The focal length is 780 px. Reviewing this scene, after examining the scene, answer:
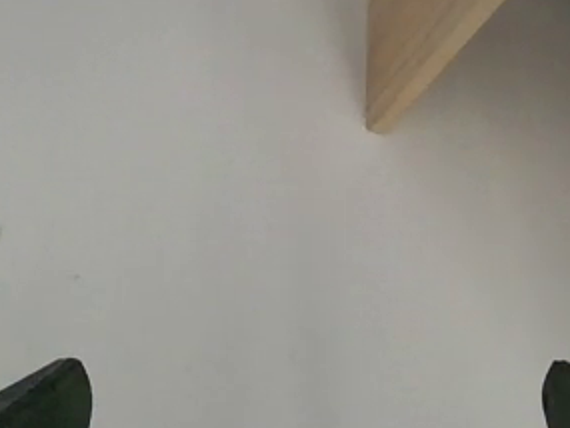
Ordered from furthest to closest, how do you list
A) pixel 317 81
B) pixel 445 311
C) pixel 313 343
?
pixel 317 81 → pixel 445 311 → pixel 313 343

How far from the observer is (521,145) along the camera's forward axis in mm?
652

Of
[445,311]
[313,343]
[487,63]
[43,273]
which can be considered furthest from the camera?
[487,63]

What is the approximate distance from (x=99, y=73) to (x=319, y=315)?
8.28 inches

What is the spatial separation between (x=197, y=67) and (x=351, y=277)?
0.592 ft

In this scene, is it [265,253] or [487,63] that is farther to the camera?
[487,63]

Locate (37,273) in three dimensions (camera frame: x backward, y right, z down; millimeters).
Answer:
(-439, -137, 33)

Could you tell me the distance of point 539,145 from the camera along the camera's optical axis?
0.660 metres

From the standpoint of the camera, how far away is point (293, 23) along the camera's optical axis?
2.008 ft

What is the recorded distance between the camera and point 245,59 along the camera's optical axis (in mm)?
574

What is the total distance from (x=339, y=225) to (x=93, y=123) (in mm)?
172

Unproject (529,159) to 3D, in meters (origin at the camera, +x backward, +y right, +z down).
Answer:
(-0.647, 0.204, -0.046)

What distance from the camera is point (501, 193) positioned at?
614mm

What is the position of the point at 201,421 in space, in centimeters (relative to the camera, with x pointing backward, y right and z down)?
(-43.2, -4.7, 11.6)

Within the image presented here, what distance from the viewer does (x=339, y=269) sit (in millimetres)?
519

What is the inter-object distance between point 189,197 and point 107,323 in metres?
0.102

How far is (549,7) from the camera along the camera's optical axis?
763mm

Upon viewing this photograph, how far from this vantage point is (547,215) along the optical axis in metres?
0.624

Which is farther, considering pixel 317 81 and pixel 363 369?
pixel 317 81

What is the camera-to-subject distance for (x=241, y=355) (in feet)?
1.513

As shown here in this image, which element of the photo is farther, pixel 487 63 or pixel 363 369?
pixel 487 63

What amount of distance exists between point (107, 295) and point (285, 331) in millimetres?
109

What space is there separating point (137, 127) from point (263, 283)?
12.9cm
